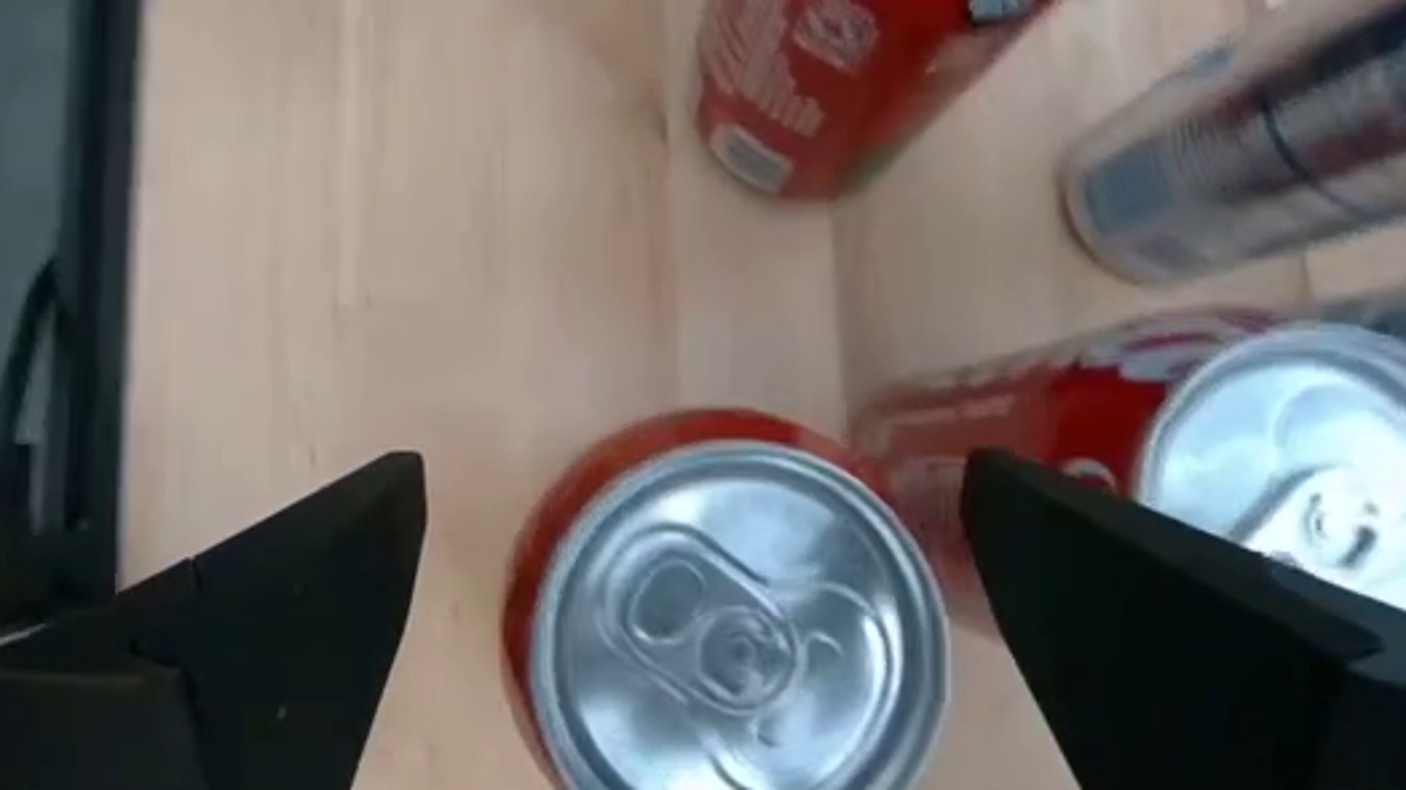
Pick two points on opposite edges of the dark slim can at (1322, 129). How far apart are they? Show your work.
Real span ≈ 4.6 cm
Endpoints: (1261, 29), (1380, 223)
Span in pixels = √((1380 − 1261)² + (223 − 29)²) = 228 px
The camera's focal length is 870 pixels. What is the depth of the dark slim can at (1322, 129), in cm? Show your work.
Depth = focal length × real span / span in pixels = 870 × 4.6 / 228 = 17.6 cm
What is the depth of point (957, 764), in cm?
22.5
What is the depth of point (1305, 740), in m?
0.060
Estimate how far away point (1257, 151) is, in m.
0.182
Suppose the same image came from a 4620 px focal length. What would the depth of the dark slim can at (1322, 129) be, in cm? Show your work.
Depth = focal length × real span / span in pixels = 4620 × 4.6 / 228 = 93.2 cm
